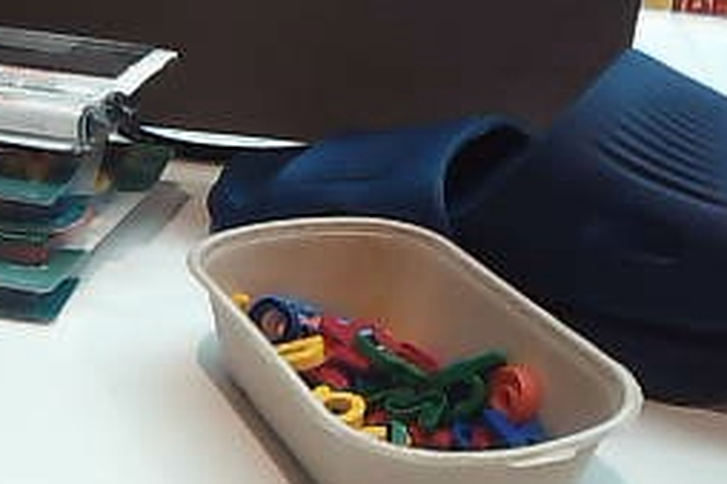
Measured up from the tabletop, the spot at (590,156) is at 8.9 cm.
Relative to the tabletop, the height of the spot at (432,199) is 5.6 cm.
